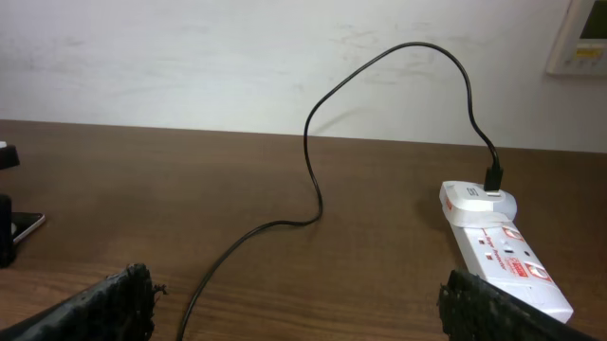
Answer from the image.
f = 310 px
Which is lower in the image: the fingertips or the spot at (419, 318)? the spot at (419, 318)
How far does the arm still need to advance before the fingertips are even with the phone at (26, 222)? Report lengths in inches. 9.6 inches
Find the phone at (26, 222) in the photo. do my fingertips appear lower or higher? lower
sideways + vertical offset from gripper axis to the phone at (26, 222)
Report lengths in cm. 34.3 centimeters to the left, 14.6 centimeters down
